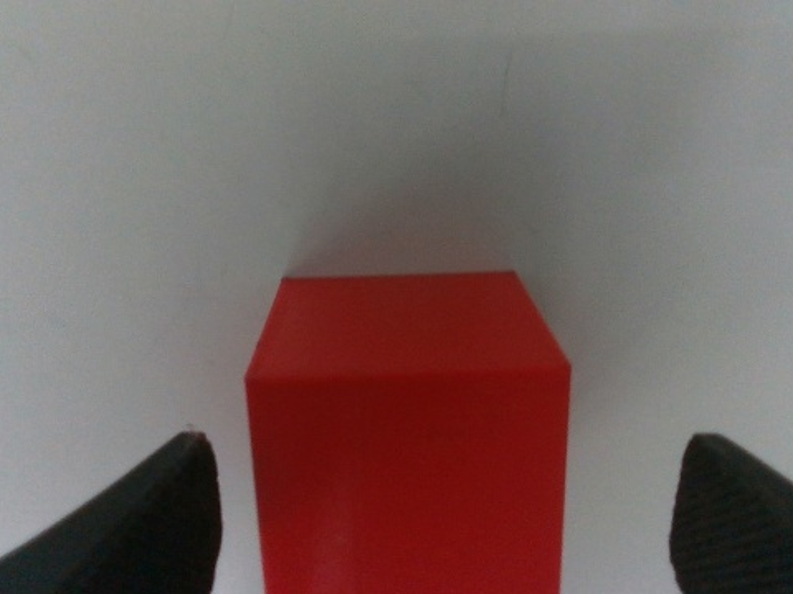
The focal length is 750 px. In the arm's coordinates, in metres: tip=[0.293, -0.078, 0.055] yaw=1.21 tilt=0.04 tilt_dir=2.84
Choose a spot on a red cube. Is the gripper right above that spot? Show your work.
Red cube: at (405, 433)
Going straight down, the gripper lands at: (447, 488)
Error right in the picture ≈ -0.006 m
Error up in the picture ≈ 0.011 m
Picture right, in the arm's axes = (cos(yaw), sin(yaw)) = (cos(1.21), sin(1.21)) = (0.353, 0.936)
Picture up, in the arm's axes = (-sin(yaw), cos(yaw)) = (-0.936, 0.353)
Move = error right × picture right + error up × picture up = -0.006 × (0.353, 0.936) + 0.011 × (-0.936, 0.353) = (-0.012, -0.002) m
Goal = tip + move = (0.293, -0.078) + (-0.012, -0.002) = (0.281, -0.080) m
Length of the move = √((-0.012)² + (-0.002)²) = 0.012 m
Lined up (within 0.02 m)? 0.012 < 0.02, so yes
